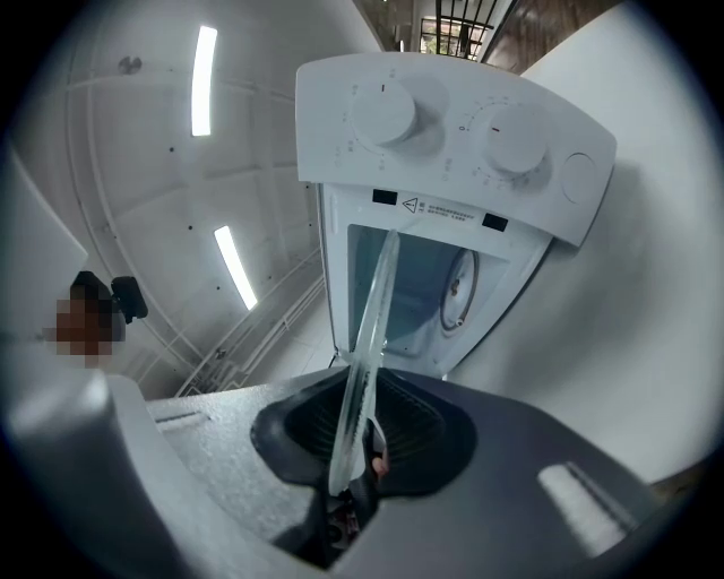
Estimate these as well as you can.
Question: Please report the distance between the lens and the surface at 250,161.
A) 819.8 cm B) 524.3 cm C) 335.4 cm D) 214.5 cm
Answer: D) 214.5 cm

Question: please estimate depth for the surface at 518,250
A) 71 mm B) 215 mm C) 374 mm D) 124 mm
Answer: D) 124 mm

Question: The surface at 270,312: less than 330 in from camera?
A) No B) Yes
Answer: B) Yes

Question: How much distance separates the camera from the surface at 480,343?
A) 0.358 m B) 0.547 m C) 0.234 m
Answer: C) 0.234 m

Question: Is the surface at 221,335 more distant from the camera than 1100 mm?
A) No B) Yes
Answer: B) Yes

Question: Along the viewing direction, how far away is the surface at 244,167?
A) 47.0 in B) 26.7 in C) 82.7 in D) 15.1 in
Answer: C) 82.7 in

